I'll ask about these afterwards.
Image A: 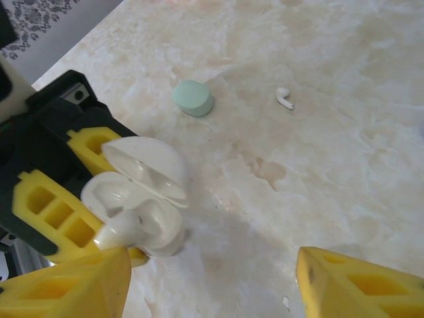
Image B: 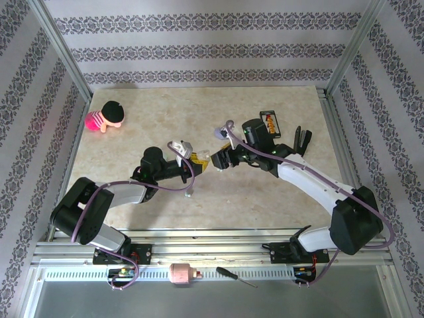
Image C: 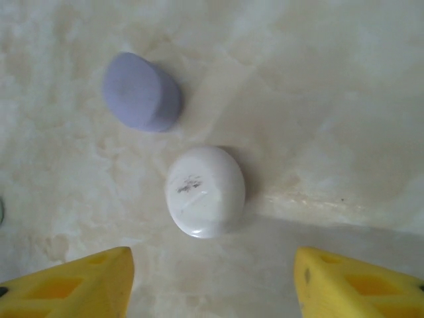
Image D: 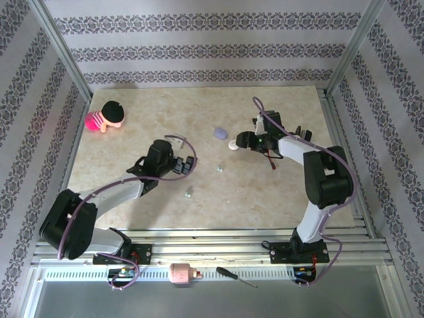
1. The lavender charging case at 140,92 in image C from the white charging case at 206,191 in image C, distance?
approximately 72 mm
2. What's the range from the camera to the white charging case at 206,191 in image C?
approximately 132 mm
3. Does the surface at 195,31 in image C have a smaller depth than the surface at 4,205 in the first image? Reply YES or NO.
NO
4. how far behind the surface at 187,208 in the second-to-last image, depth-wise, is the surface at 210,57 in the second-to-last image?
approximately 25 mm
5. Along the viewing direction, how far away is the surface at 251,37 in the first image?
approximately 382 mm
